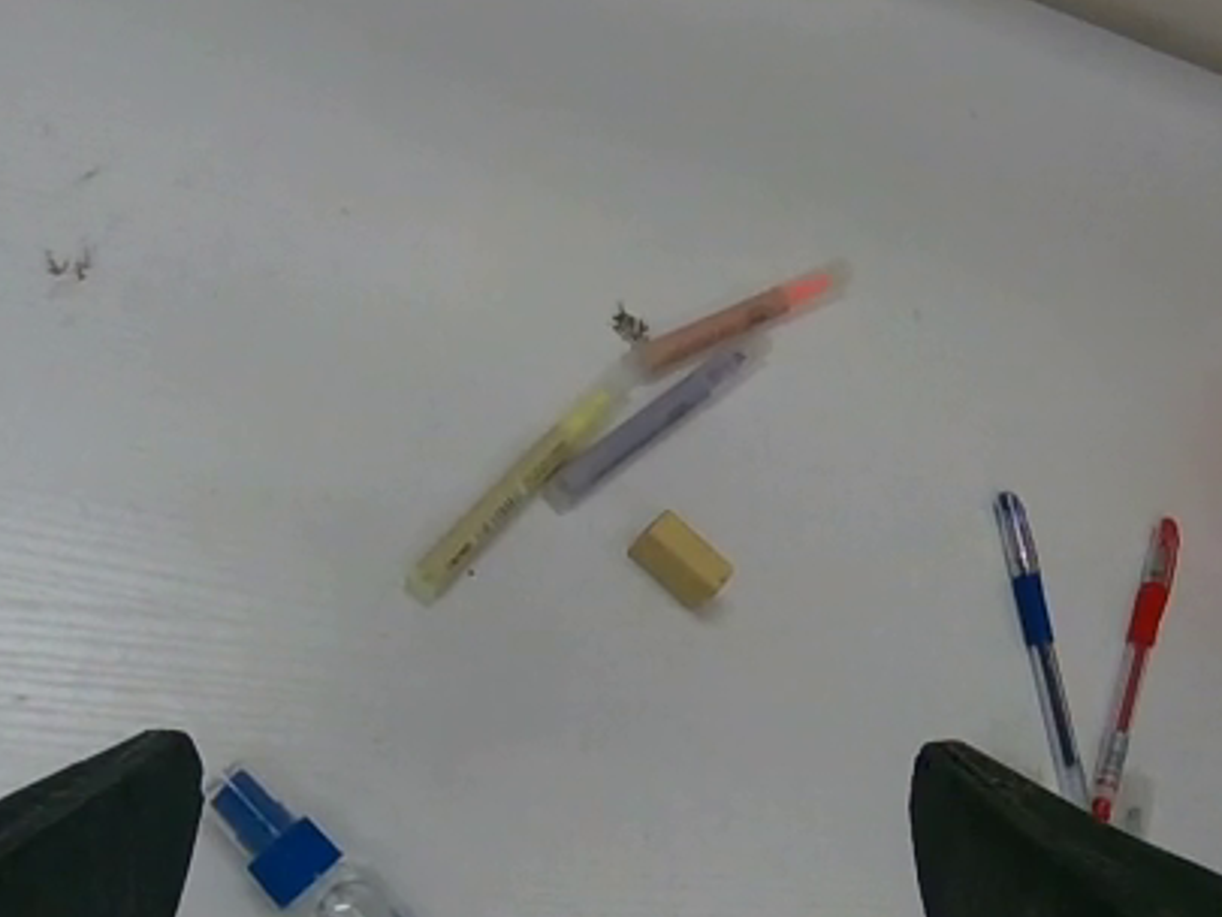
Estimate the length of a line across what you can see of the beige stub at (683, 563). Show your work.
Actual span ≈ 3.3 cm
Edge pixels: (645, 529), (717, 593)
Apparent span = √((717 - 645)² + (593 - 529)²) = 96 px
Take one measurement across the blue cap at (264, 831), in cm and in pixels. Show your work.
Actual span ≈ 3.8 cm
Edge pixels: (217, 784), (313, 880)
Apparent span = √((313 - 217)² + (880 - 784)²) = 136 px
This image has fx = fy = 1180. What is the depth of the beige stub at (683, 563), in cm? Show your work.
Depth = focal length × actual span / apparent span = 1180 × 3.3 / 96 = 40.6 cm
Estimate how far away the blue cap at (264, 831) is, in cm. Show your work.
Depth = focal length × actual span / apparent span = 1180 × 3.8 / 136 = 33.0 cm
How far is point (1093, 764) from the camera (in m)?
0.47
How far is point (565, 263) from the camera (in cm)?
44.8
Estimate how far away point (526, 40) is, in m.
0.47
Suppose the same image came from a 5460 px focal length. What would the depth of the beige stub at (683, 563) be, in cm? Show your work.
Depth = focal length × actual span / apparent span = 5460 × 3.3 / 96 = 187.7 cm
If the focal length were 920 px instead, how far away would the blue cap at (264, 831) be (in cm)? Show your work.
Depth = focal length × actual span / apparent span = 920 × 3.8 / 136 = 25.7 cm
